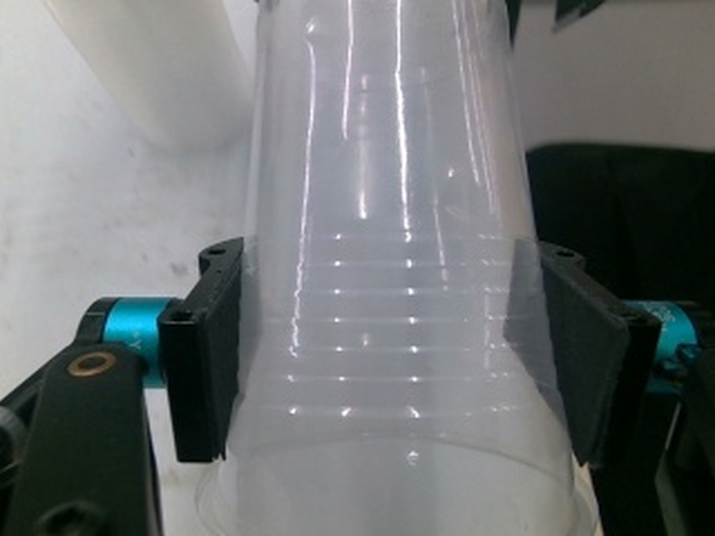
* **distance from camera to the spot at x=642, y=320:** 6.6cm
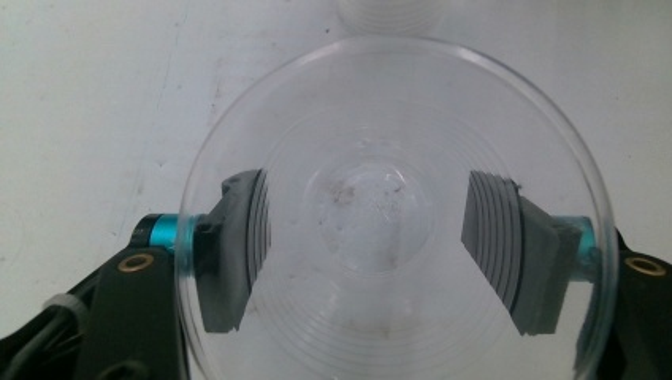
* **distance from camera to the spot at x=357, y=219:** 18.5cm
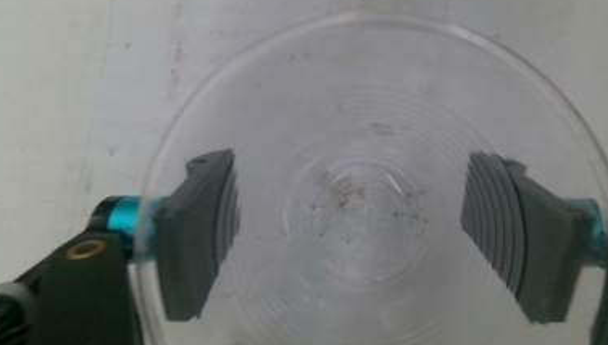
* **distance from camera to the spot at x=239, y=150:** 15.4cm
